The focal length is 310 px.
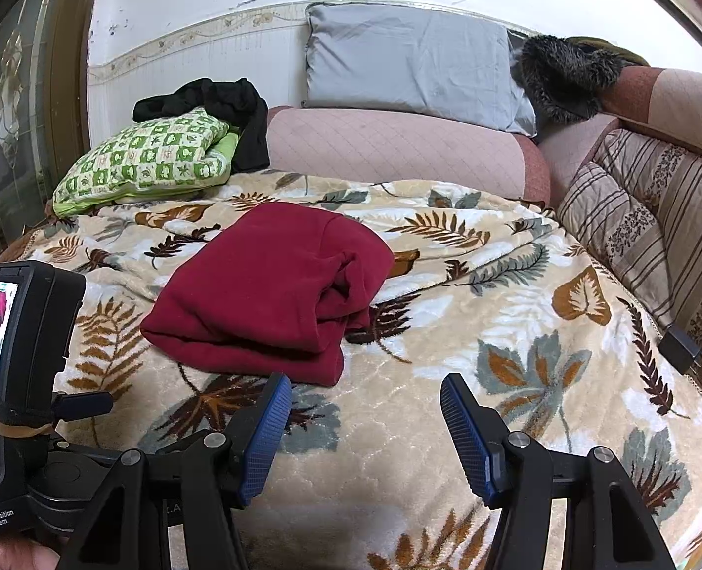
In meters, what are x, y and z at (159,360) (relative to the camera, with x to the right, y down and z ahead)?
(-0.177, 0.067, 0.235)

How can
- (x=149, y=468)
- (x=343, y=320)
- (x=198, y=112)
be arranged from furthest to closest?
(x=198, y=112), (x=343, y=320), (x=149, y=468)

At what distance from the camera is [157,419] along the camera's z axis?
0.617 feet

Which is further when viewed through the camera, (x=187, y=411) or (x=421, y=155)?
(x=421, y=155)

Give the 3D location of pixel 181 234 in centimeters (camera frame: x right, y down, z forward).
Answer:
(-28.2, -8.6, 44.7)

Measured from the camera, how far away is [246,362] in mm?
225

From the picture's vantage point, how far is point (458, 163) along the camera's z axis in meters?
0.62

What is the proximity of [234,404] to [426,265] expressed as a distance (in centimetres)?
28.9

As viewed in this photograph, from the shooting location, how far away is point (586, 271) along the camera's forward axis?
39.4 centimetres

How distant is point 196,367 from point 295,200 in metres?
0.45

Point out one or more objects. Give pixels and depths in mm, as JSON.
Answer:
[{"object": "grey pillow", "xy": [414, 61], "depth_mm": 631}, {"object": "green checked cushion", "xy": [147, 159], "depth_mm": 511}]

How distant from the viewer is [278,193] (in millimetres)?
641

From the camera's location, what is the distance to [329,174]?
651 millimetres

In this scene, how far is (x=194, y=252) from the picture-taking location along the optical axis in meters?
0.41

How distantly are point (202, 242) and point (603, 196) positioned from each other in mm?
792

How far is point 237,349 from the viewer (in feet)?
0.75

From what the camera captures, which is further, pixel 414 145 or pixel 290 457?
pixel 414 145

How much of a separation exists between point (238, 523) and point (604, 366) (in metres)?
0.37
